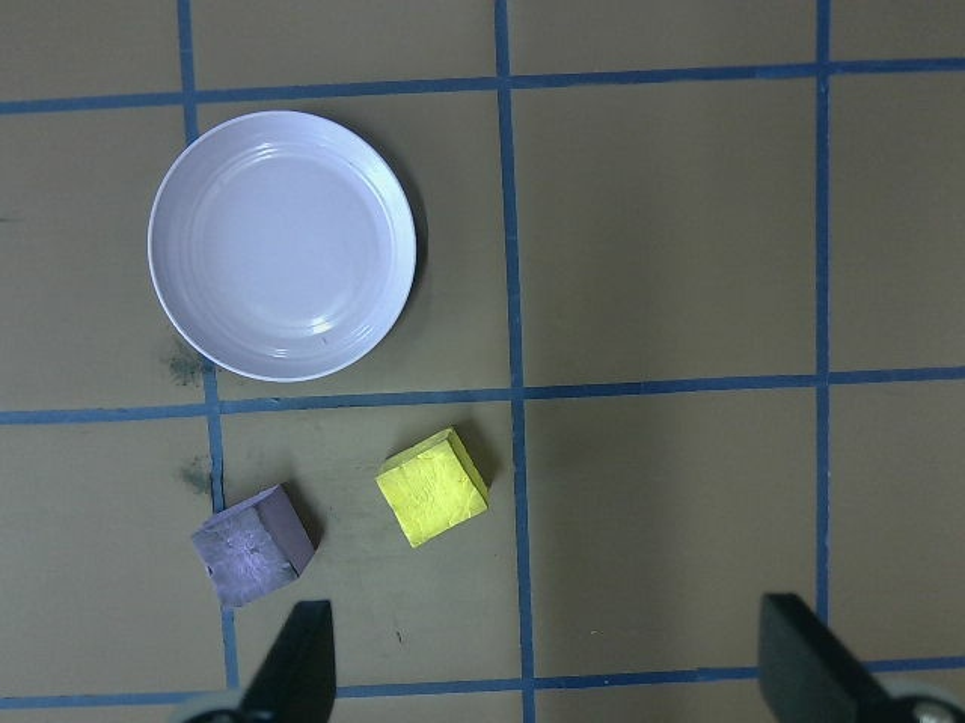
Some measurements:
Question: If the purple block at pixel [252, 544] and the yellow block at pixel [433, 485] were both pushed leftward across the camera's view, which of the yellow block at pixel [433, 485] or the purple block at pixel [252, 544] would be in the lead?
Answer: The purple block.

Question: After a 90-degree counterclockwise rotation of the image, is the yellow block at pixel [433, 485] positioned below or above the purple block at pixel [252, 544]?
Answer: Above.

